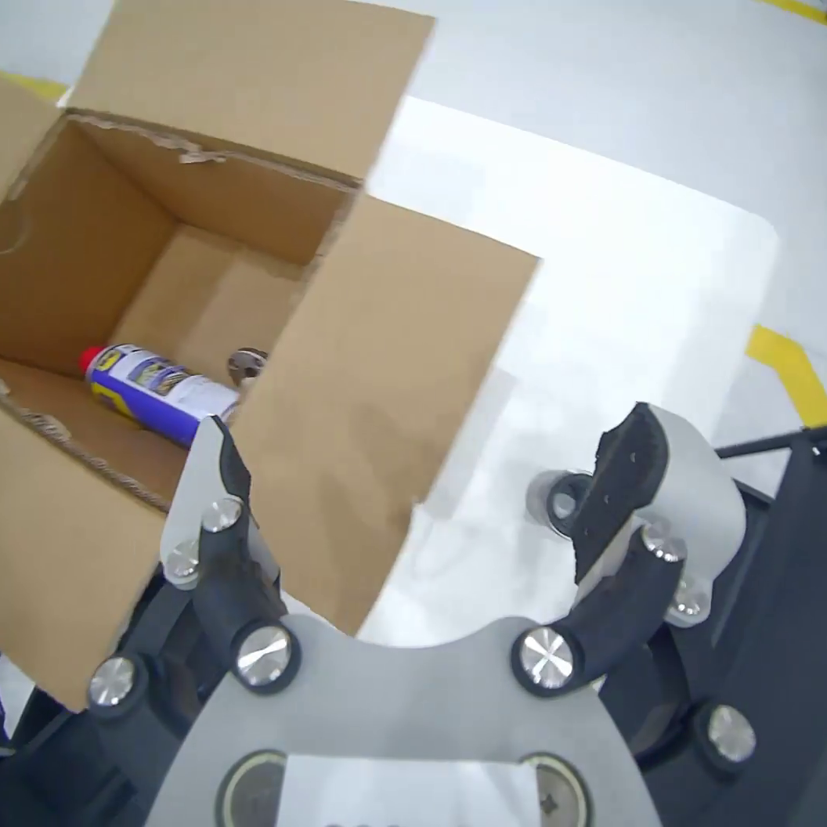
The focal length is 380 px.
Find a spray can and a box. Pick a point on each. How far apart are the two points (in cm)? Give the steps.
Spray can: at (144, 386), depth ≈ 31.9 cm
Box: at (189, 214), depth ≈ 39.5 cm
Difference in the image plane ≈ 19.1 cm
Depth difference = 39.5 - 31.9 = 7.6 cm
Straight-line distance = √(difference in the image plane² + depth difference²) = √(19.1² + 7.6²) = 20.6 cm
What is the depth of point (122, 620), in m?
0.192
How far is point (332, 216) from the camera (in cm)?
27.4
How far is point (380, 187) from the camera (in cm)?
42.1
